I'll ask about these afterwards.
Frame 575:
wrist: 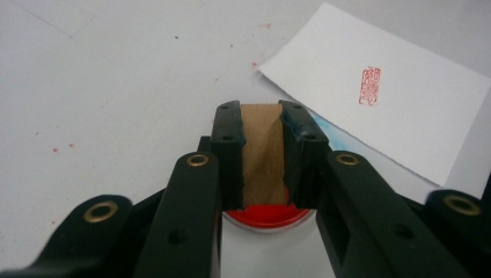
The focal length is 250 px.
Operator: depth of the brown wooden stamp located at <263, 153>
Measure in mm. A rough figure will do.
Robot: 98
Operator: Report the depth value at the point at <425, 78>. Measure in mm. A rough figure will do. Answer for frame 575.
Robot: 193
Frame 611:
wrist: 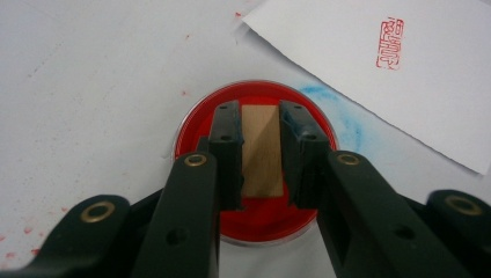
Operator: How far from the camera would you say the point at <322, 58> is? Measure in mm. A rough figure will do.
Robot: 143
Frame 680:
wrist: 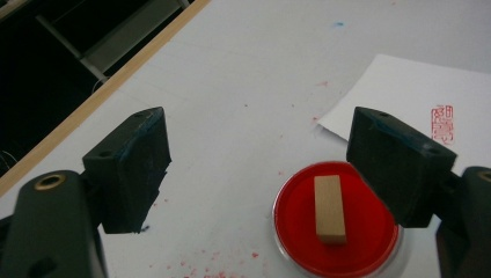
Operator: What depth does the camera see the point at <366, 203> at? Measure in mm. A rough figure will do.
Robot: 157
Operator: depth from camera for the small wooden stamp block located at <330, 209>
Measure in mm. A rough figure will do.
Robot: 140
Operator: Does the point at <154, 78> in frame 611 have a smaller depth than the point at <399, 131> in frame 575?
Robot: Yes
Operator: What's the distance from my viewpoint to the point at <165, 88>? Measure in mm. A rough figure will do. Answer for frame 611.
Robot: 140
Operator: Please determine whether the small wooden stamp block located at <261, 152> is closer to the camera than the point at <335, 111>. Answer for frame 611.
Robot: Yes
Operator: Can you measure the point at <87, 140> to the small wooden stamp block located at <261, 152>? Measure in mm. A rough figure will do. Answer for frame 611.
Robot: 97
